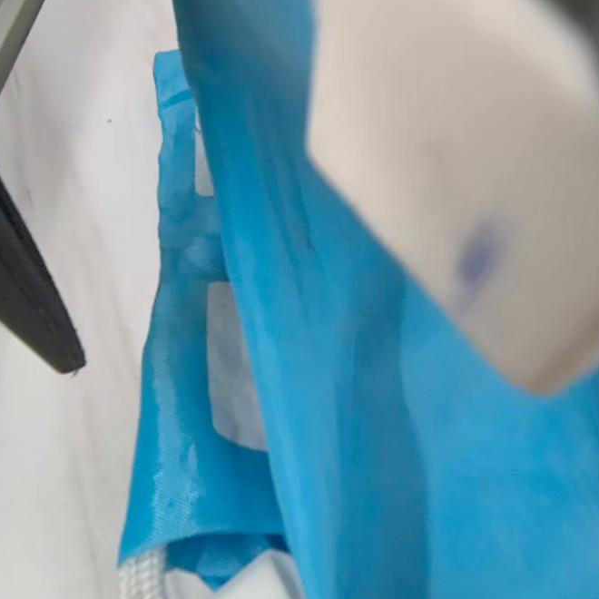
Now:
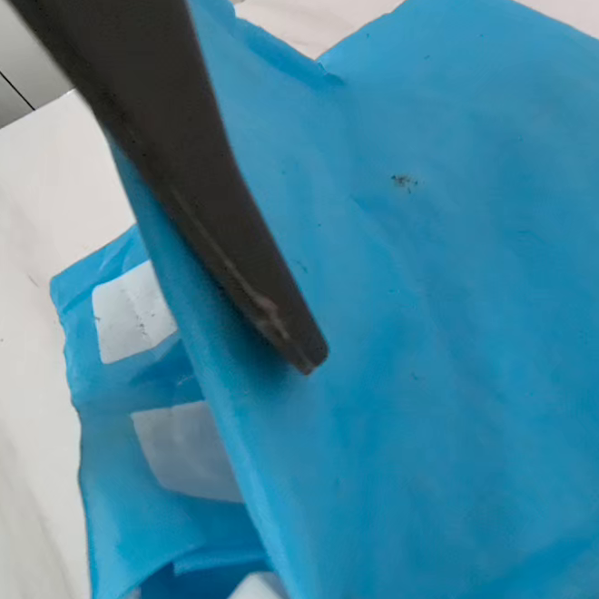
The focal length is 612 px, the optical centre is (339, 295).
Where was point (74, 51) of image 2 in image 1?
moved
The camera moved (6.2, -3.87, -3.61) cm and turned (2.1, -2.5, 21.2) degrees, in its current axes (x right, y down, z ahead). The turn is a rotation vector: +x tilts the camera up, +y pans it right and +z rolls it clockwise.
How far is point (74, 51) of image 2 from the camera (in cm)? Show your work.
Match in image 1: it moved, so can't triangulate
Depth by eye ≈ 6.0 cm
